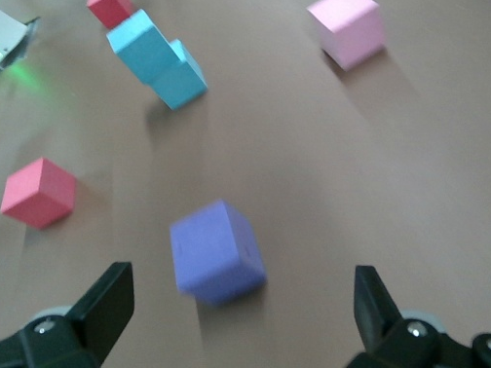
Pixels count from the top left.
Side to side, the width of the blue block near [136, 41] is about 7.9 cm.
